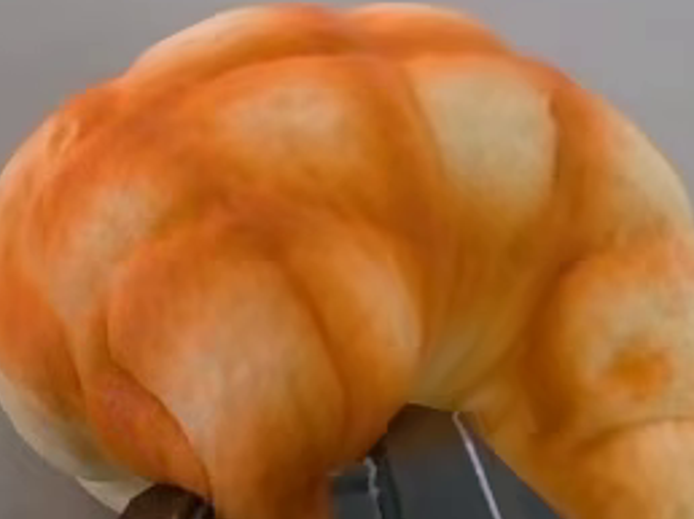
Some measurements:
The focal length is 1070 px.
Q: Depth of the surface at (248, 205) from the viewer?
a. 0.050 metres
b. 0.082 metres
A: b. 0.082 metres
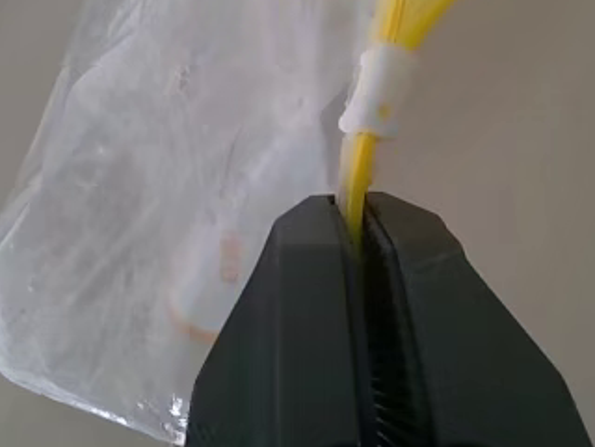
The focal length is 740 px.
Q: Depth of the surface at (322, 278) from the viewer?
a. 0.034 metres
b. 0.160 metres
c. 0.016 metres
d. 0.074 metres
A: d. 0.074 metres
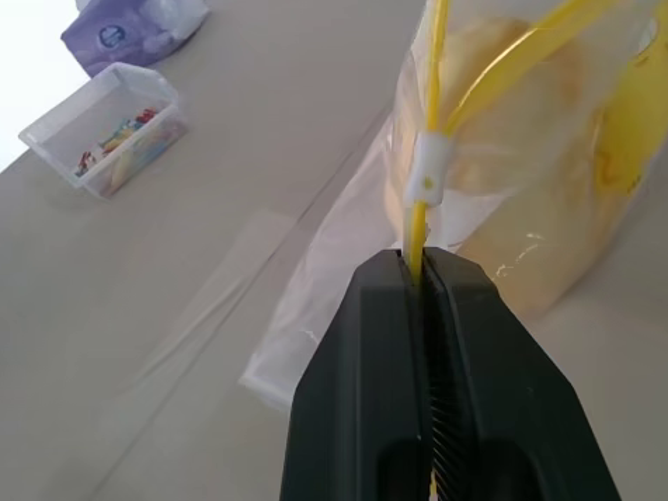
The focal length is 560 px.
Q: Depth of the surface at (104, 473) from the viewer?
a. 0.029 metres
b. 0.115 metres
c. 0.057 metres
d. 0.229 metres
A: d. 0.229 metres
